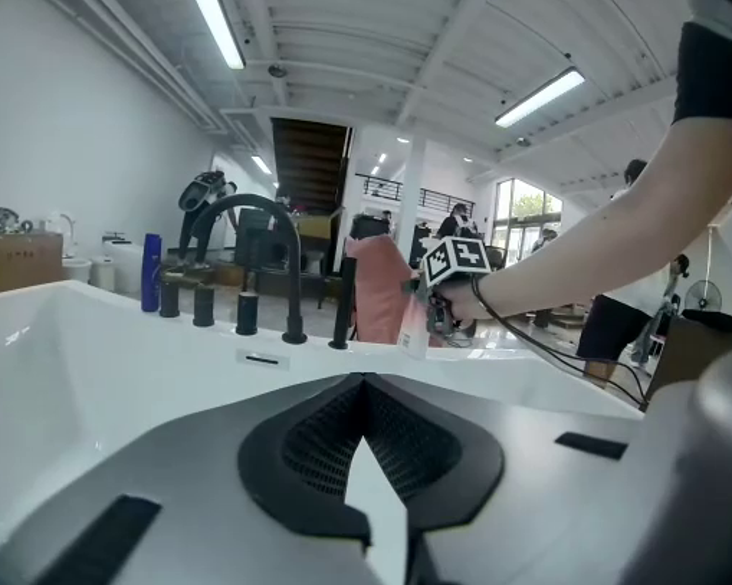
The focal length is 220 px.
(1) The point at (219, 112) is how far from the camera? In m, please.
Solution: 2.32 m
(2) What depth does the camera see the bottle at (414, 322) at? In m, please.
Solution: 0.46 m
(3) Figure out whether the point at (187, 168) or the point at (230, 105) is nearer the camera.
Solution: The point at (230, 105)
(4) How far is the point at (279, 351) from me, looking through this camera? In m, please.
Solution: 0.42 m
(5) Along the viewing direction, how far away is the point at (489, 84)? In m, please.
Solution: 1.60 m
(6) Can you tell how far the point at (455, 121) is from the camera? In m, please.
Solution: 2.47 m
